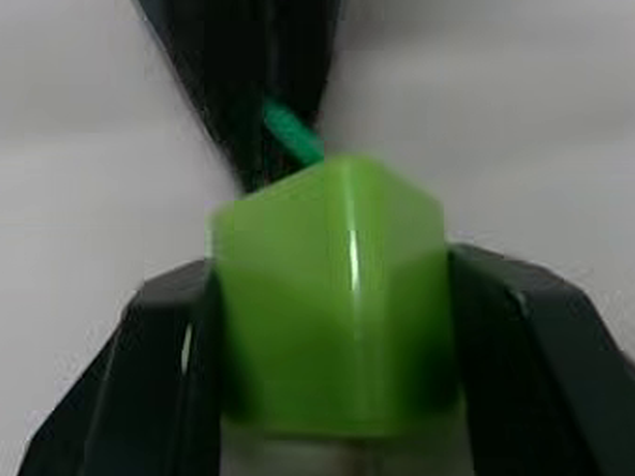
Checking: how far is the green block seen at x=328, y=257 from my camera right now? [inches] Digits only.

3.1

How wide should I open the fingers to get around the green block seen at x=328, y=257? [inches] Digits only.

1.1

